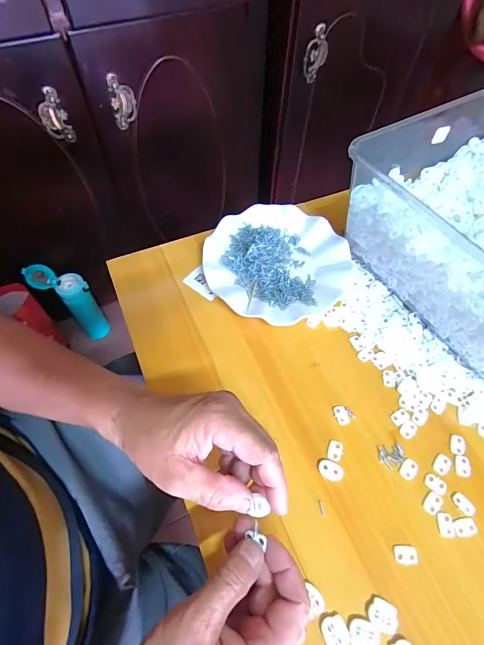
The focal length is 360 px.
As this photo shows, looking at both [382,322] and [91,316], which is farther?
[91,316]

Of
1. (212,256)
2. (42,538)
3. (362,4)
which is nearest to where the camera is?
(42,538)

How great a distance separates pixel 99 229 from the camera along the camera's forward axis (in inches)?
32.55

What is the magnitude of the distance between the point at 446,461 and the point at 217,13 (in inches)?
27.91

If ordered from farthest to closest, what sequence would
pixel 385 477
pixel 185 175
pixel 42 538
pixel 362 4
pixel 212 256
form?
1. pixel 185 175
2. pixel 362 4
3. pixel 212 256
4. pixel 385 477
5. pixel 42 538

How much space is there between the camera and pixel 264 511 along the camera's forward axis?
0.861ft

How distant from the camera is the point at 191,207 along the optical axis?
90.7 cm

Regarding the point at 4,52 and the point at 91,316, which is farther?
the point at 91,316

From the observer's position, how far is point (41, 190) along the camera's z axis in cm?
72.6

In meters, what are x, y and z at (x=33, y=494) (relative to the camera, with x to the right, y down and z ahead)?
(-0.190, 0.156, 0.329)

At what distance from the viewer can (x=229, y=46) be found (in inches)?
24.45

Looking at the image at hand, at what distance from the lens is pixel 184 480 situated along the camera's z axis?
249 millimetres

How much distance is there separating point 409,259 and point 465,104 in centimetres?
22.2

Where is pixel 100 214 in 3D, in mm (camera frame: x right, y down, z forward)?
(-312, -237, 794)

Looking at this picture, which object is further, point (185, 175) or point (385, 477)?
point (185, 175)

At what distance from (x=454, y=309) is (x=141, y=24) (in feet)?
1.975

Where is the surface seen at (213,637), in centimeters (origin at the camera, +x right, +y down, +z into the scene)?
(-1.7, 19.0, 21.8)

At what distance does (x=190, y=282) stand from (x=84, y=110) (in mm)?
387

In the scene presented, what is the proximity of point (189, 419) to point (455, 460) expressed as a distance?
0.900 feet

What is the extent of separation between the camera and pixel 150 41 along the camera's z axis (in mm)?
572

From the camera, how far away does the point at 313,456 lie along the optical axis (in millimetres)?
366

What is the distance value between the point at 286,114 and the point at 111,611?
85.0 cm

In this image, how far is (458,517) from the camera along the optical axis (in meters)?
0.329
